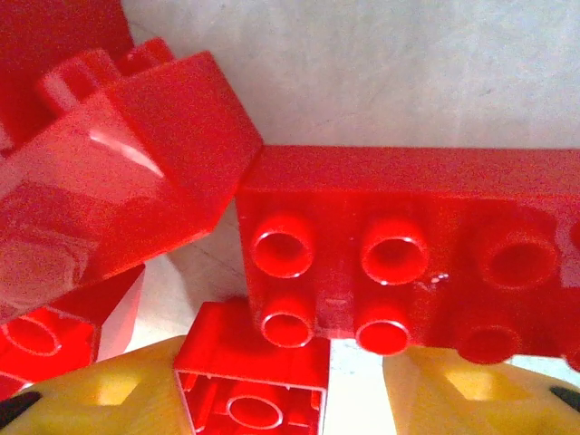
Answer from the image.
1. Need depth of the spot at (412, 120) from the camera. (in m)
Approximately 0.062 m
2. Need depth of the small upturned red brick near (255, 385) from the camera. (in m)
Approximately 0.075 m
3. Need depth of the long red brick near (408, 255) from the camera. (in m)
Approximately 0.051 m
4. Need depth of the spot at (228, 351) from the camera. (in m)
Approximately 0.074 m
